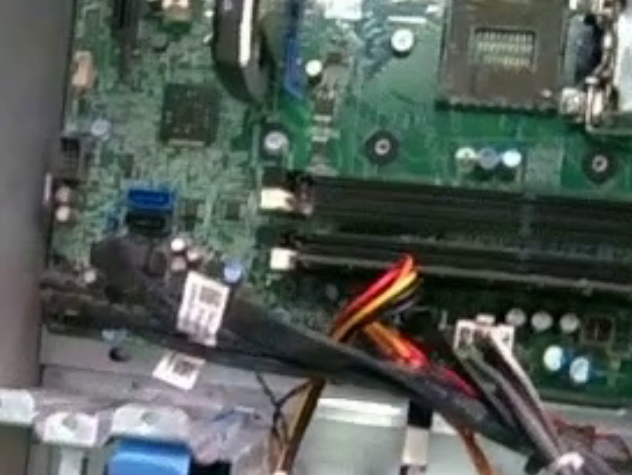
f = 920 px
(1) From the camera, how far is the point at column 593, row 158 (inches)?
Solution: 13 in
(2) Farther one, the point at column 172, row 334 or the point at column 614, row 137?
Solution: the point at column 614, row 137
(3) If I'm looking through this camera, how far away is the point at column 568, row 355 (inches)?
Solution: 13 in
